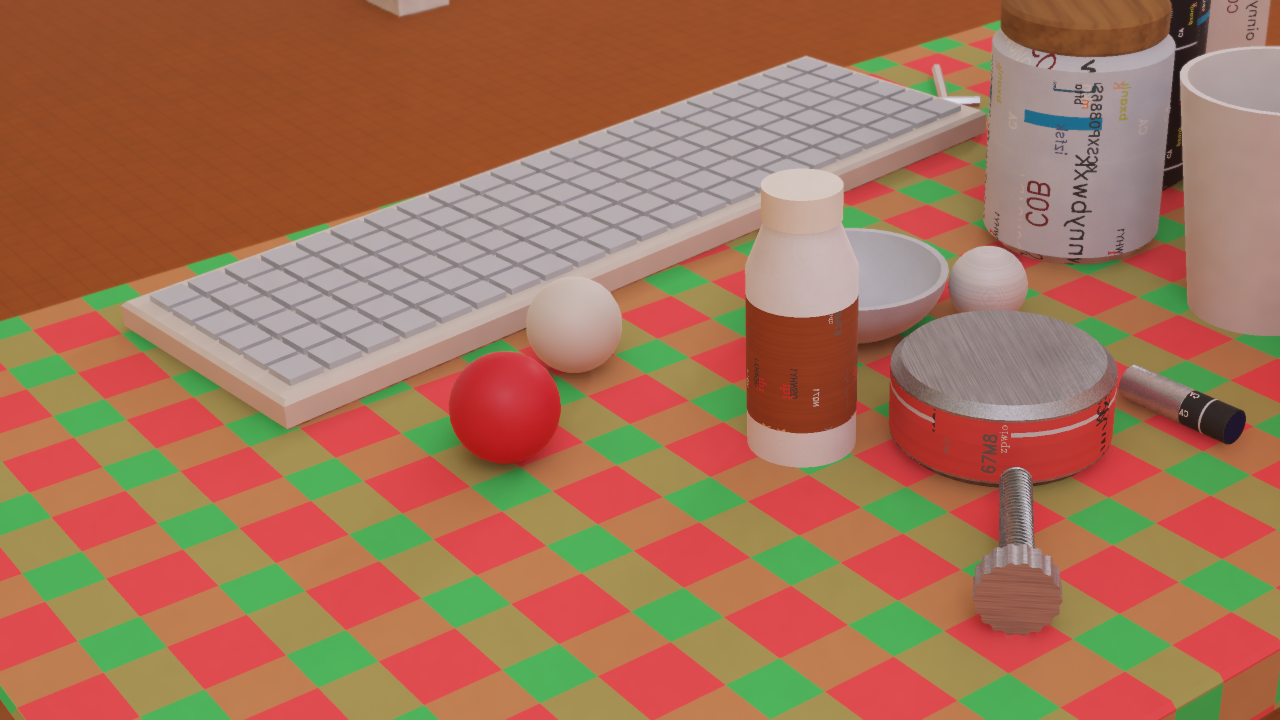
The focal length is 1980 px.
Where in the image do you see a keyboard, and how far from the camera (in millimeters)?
[528,234], 908 millimeters

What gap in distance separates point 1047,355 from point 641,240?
224 mm

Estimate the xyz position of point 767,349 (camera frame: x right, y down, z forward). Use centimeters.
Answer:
(4.7, -0.4, 73.3)

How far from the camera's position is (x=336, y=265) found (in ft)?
2.92

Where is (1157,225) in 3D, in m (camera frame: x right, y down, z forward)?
(0.238, -0.062, 0.909)

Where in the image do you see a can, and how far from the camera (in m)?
(1002, 397), 0.722 m

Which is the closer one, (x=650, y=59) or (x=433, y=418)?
(x=433, y=418)

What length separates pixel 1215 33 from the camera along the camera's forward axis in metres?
1.04

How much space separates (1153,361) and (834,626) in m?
0.23

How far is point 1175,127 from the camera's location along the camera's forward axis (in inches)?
37.21

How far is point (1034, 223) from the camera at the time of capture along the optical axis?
35.03 inches

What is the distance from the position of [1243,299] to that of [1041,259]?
105 mm

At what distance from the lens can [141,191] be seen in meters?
2.63

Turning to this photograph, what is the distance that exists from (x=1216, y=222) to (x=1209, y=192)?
0.01 m

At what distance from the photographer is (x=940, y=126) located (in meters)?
1.01

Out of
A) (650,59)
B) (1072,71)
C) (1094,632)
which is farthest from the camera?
(650,59)

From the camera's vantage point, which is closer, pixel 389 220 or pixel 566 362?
pixel 566 362

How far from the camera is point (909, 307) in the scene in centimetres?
81.1

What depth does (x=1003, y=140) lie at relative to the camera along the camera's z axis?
34.96 inches
